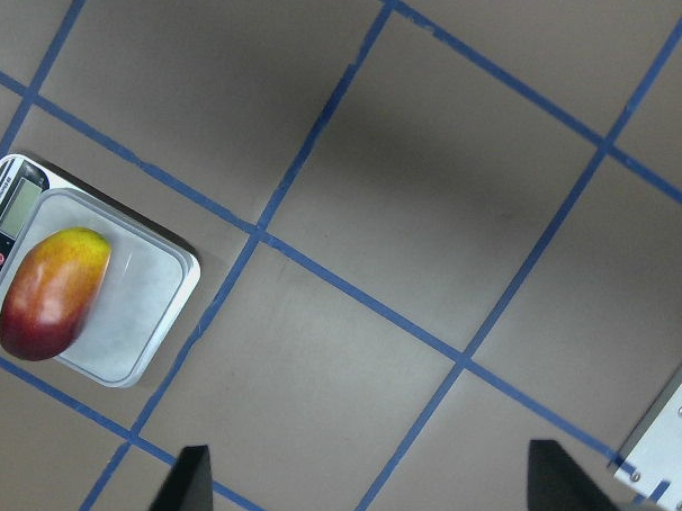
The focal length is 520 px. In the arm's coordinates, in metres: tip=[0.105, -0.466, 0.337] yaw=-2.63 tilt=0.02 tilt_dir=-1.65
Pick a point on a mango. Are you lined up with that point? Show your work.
Mango: pixel (57, 279)
Going straight down, the gripper lands at: (336, 293)
Gap right in the image: about -0.218 m
Gap up in the image: about 0.029 m
Image right, in the arm's axes = (cos(yaw), sin(yaw)) = (cos(-2.63), sin(-2.63)) = (-0.872, -0.490)
Image up, in the arm's axes = (-sin(yaw), cos(yaw)) = (0.490, -0.872)
Move = gap right * image right + gap up * image up = -0.218 * (-0.872, -0.490) + 0.029 * (0.490, -0.872) = (0.204, 0.082) m
New position = tip + move = (0.105, -0.466) + (0.204, 0.082) = (0.309, -0.384) m
Distance to move = sqrt(0.204^2 + 0.082^2) = 0.220 m
Lined up (within 0.02 m)? 0.220 >= 0.02, so no
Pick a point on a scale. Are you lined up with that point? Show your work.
Scale: pixel (30, 198)
Going straight down, the gripper lands at: (336, 293)
Gap right in the image: about -0.273 m
Gap up in the image: about 0.095 m
Image right, in the arm's axes = (cos(yaw), sin(yaw)) = (cos(-2.63), sin(-2.63)) = (-0.872, -0.490)
Image up, in the arm's axes = (-sin(yaw), cos(yaw)) = (0.490, -0.872)
Move = gap right * image right + gap up * image up = -0.273 * (-0.872, -0.490) + 0.095 * (0.490, -0.872) = (0.285, 0.051) m
New position = tip + move = (0.105, -0.466) + (0.285, 0.051) = (0.390, -0.415) m
Distance to move = sqrt(0.285^2 + 0.051^2) = 0.290 m
Lined up (within 0.02 m)? 0.290 >= 0.02, so no
